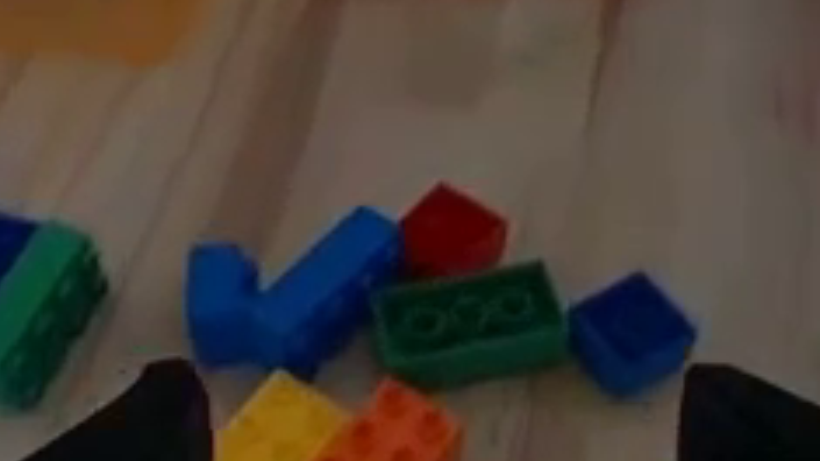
> The yellow brick near <273, 434> is how far from the blue block near <633, 330> in inches?
5 inches
> Does the blue block near <633, 330> measure less than 0.6 inches from side to side?
no
